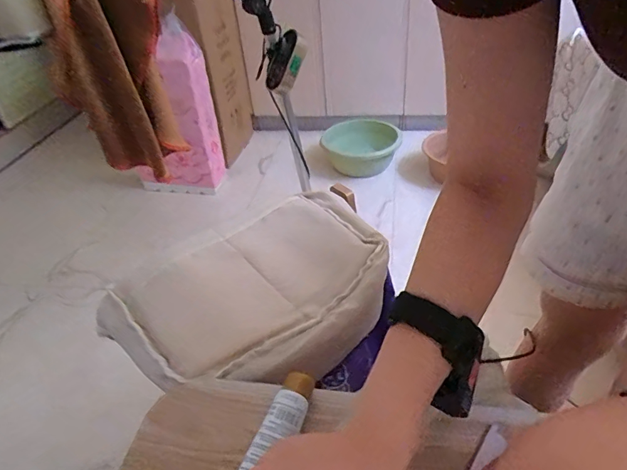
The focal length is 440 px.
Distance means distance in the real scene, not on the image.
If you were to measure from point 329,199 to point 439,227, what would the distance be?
35.0 centimetres

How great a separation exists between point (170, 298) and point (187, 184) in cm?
163.7

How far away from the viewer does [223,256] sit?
581 mm

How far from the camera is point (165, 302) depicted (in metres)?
0.53

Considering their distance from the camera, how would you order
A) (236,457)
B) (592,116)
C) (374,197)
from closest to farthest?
(236,457), (592,116), (374,197)

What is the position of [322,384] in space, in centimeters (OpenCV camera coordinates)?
(1.1, 19.0, 55.3)

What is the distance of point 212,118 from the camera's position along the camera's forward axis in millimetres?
1867

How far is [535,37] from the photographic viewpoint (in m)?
0.29

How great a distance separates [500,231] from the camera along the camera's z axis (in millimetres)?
330

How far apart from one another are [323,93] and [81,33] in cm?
133.8

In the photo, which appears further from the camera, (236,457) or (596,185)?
(596,185)

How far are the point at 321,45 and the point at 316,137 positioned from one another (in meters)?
0.41

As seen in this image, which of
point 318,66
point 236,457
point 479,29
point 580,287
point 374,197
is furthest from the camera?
point 318,66

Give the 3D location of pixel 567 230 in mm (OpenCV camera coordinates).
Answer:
(308, -5, 521)

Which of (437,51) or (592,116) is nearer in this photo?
(592,116)

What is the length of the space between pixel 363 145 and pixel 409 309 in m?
1.91

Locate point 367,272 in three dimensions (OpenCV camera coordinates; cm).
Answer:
(6.9, 4.9, 55.6)

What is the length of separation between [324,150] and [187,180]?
664 millimetres

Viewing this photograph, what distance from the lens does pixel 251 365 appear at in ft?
1.54

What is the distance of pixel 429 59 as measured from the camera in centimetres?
210.3

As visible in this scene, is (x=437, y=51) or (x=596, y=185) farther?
(x=437, y=51)

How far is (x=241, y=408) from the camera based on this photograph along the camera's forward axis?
0.39 m

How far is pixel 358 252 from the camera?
58.5 centimetres
